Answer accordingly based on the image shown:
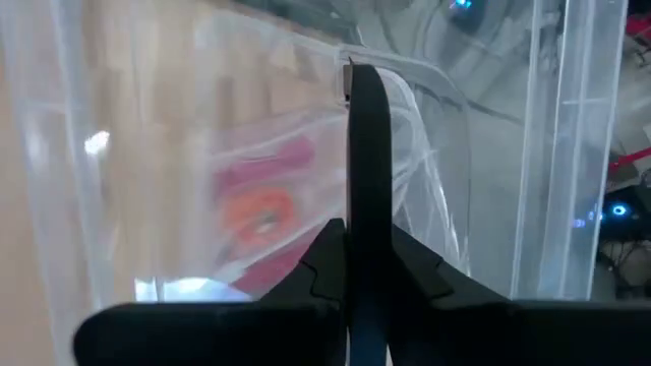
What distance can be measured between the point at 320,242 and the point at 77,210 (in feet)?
0.870

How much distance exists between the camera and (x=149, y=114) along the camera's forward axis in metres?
0.328

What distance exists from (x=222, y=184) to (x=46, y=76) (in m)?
0.179

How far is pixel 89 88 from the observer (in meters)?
0.308

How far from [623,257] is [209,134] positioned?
10.905 feet

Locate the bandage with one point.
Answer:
[255, 216]

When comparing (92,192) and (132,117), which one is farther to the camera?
(132,117)

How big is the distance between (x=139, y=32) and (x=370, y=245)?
40.1cm

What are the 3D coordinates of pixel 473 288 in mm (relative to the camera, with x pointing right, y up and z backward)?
(29, -20, -64)

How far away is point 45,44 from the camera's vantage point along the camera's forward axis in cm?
30.5

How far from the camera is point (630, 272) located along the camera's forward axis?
8.270 ft

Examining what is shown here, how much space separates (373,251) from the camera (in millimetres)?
77

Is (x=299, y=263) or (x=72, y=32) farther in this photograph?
(x=72, y=32)

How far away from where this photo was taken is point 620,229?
7.193 feet

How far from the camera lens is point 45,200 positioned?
254 mm

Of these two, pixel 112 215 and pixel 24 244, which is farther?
pixel 112 215

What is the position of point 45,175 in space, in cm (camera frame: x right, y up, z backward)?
(-22.3, 0.6, -26.1)

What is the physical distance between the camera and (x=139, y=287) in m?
0.260
